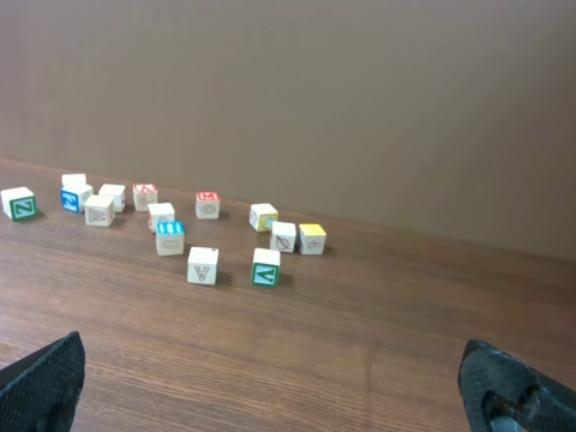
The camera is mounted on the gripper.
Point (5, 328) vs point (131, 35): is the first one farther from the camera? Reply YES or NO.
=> NO
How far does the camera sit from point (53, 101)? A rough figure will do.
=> about 61 centimetres
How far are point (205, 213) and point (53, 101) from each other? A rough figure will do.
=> about 32 centimetres
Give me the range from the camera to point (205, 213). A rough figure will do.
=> about 57 centimetres
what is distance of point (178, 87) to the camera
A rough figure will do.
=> about 58 centimetres
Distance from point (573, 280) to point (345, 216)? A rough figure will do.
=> about 34 centimetres
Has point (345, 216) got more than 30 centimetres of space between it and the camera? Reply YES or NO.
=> YES
